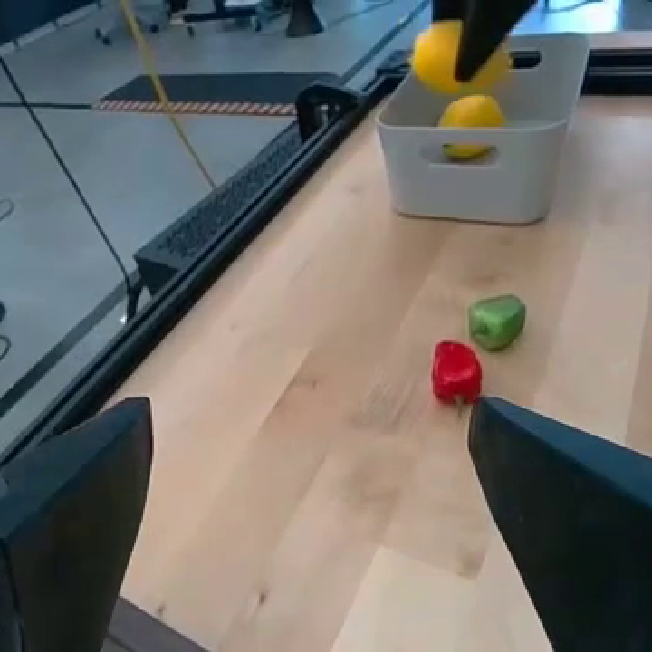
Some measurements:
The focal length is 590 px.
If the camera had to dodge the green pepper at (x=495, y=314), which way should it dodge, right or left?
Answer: Left
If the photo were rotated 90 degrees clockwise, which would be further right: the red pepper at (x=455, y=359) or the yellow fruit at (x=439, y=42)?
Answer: The yellow fruit
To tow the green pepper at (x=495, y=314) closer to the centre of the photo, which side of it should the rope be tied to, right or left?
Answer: Left
